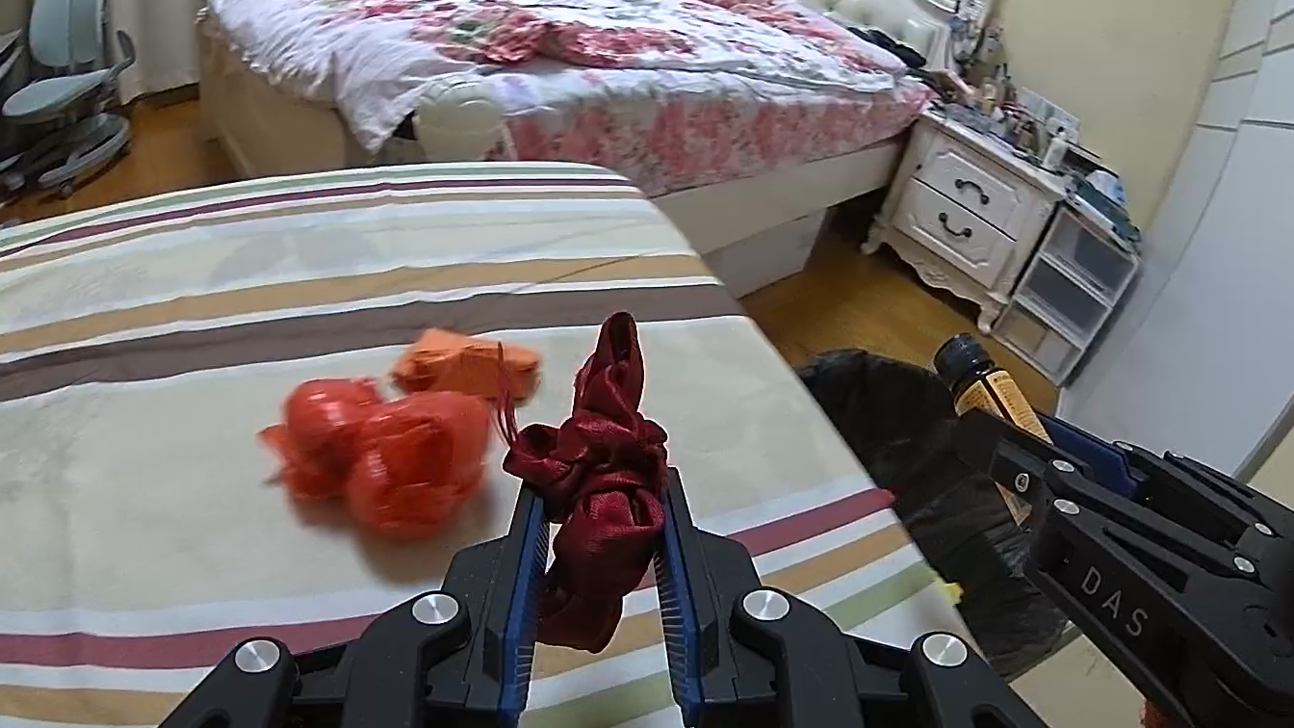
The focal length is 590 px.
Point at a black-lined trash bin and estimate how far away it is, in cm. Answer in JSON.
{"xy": [899, 416], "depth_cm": 44.9}
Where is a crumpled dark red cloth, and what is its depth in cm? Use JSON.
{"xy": [606, 474], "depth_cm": 11.2}
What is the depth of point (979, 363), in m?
0.17
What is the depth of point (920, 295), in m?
1.76
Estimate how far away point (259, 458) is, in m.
0.19
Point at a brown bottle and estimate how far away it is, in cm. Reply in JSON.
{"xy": [981, 382], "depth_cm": 16.4}
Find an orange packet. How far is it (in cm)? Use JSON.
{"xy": [466, 368], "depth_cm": 22.9}
